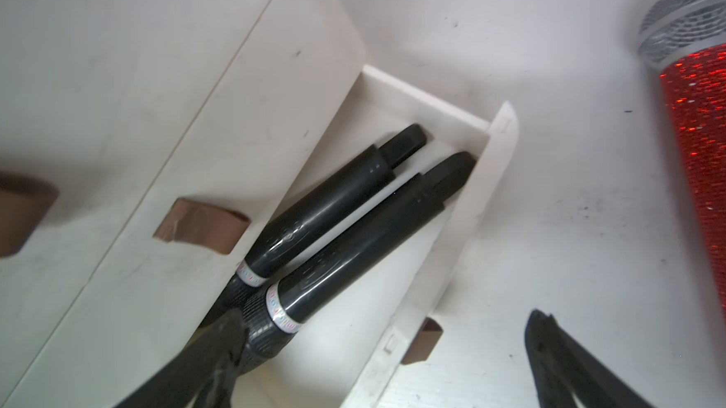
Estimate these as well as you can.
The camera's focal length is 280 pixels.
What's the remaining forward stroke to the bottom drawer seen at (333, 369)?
6.8 cm or so.

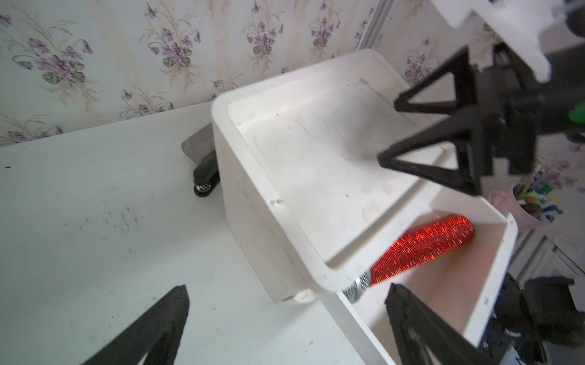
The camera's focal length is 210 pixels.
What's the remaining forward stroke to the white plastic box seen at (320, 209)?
10.4 cm or so.

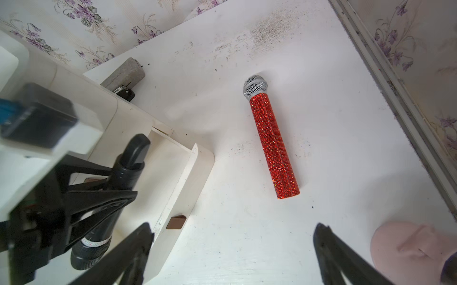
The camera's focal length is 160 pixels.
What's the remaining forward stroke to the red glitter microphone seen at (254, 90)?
26.3 cm or so.

